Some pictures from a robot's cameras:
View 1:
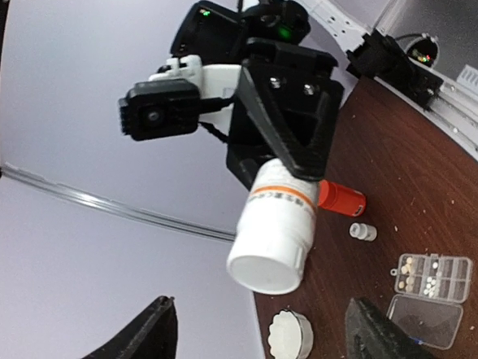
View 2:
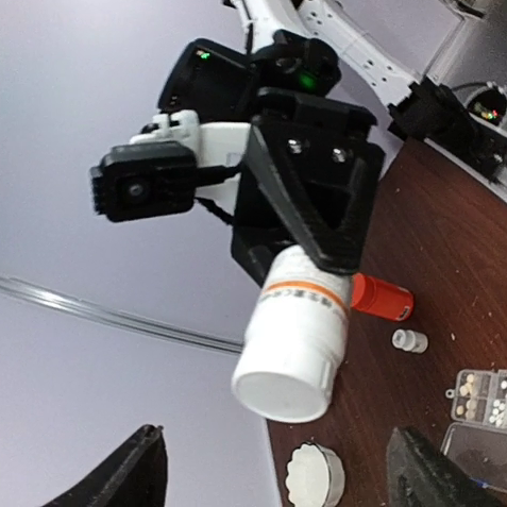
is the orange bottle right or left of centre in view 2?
Right.
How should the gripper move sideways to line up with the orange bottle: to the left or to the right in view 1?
Right.
